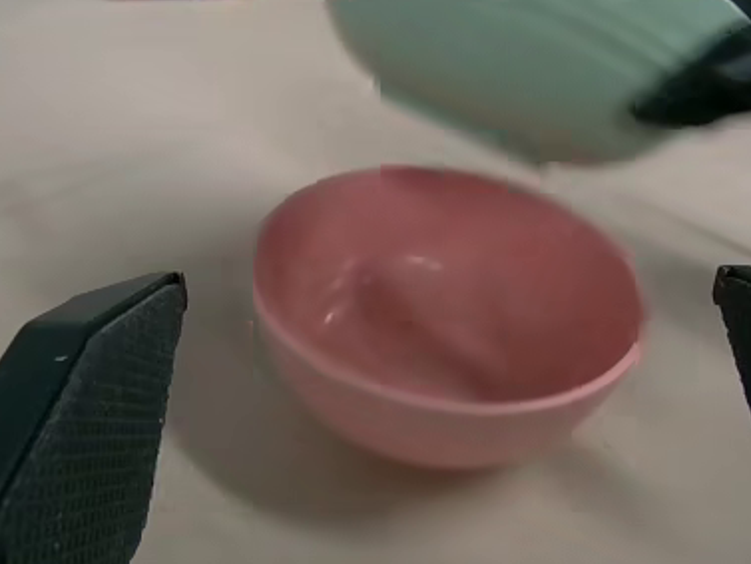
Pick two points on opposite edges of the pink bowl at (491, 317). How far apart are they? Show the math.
Actual size ≈ 11.7 cm
Edge pixels: (259, 317), (642, 317)
Size in the image = 642 − 259 = 383 px
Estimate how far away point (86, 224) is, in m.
0.357
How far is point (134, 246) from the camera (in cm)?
34.8
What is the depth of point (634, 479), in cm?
26.1
